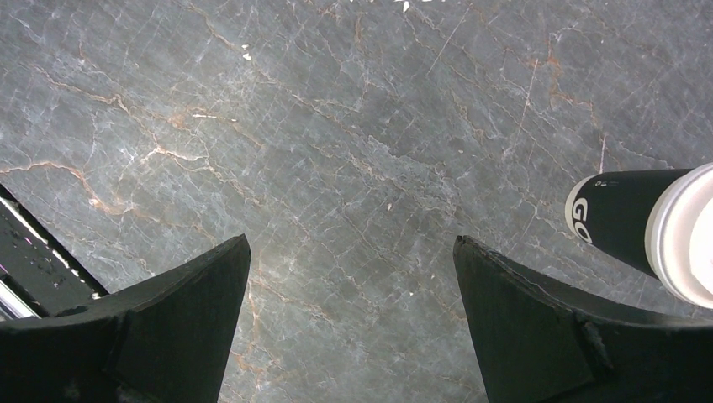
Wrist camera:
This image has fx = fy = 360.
[INFO] the lidless black cup left/right of gripper: right
[INFO] the lidless black cup forward distance from tips along the approach axis (cm): 6
[INFO] fingertips → the white sip lid near <679, 227> (cm): 19
